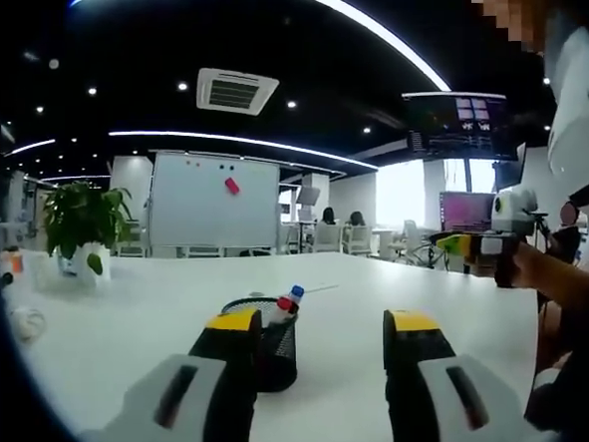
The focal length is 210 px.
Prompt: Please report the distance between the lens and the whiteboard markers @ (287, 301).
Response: 0.200m.

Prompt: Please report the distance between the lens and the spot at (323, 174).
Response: 6.090m.

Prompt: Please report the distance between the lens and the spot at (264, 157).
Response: 5.406m.

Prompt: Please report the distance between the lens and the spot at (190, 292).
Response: 0.516m.

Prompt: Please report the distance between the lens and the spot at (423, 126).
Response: 0.815m.

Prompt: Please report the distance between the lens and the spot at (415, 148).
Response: 0.862m.

